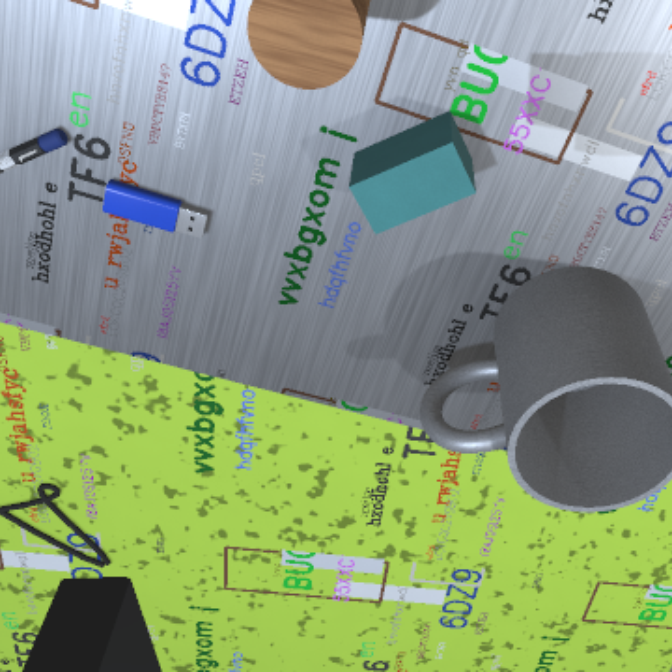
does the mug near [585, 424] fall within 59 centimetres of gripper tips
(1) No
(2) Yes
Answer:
2
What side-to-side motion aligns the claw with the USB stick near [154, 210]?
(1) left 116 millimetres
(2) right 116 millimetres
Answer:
1
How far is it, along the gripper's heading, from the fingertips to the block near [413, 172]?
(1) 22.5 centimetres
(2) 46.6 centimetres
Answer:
1
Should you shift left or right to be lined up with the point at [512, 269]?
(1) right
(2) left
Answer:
1
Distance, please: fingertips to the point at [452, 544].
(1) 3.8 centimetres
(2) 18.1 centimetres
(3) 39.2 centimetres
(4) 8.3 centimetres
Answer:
3
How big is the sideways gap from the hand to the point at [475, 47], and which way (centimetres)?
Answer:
right 1.9 centimetres
